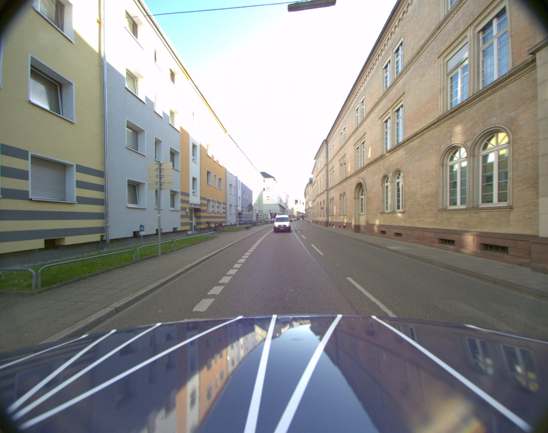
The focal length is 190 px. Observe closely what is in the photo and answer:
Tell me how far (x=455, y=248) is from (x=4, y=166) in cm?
1498

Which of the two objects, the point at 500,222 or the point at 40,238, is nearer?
the point at 40,238

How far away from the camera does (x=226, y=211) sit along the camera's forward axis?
24129 mm

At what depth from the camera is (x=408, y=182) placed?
10949 millimetres

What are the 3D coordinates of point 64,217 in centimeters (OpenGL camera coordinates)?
(-696, 4, -637)

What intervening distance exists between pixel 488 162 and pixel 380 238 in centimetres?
767

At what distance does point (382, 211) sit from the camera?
1396 cm

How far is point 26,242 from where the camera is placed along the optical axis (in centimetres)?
537

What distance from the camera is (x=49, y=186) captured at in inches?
243

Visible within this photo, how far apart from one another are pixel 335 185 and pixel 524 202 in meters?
21.1

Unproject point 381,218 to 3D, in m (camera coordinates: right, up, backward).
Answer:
(7.78, 0.02, -14.09)

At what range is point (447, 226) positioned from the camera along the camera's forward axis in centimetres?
835

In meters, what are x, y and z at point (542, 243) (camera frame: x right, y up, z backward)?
(6.93, -0.63, -4.98)

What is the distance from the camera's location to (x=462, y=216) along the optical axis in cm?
765

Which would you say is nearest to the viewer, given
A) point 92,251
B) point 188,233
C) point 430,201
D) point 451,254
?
point 92,251

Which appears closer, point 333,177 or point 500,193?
point 500,193

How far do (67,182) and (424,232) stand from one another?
15.1 meters

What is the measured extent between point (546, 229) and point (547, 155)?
1.87 meters

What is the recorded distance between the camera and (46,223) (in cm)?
586

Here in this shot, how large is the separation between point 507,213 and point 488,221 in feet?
2.11

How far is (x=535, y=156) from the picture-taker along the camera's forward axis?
5405 millimetres

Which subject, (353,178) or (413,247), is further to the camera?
(353,178)

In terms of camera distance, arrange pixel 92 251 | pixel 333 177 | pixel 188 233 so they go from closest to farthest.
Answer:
pixel 92 251 → pixel 188 233 → pixel 333 177
